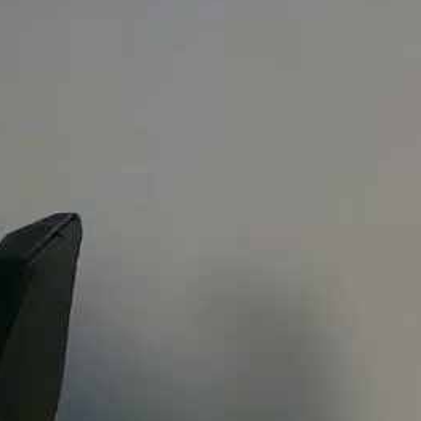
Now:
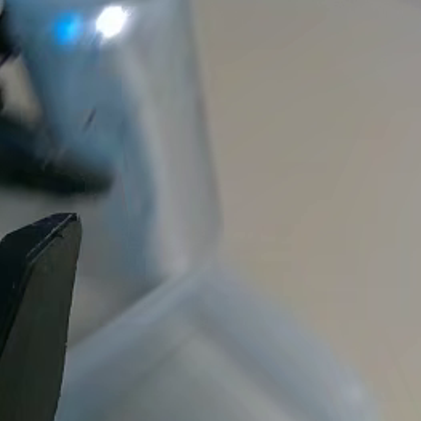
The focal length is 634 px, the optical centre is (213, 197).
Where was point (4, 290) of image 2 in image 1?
on the gripper
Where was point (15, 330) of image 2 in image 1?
on the gripper
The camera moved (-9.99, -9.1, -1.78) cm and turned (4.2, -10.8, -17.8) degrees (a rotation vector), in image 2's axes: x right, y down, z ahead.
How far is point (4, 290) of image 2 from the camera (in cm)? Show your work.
Same point in image 1: it moves with the camera, so can't triangulate
Depth by eye ≈ 9.3 cm
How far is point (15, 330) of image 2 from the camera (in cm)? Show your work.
Same point in image 1: it moves with the camera, so can't triangulate
Depth by eye ≈ 8.9 cm
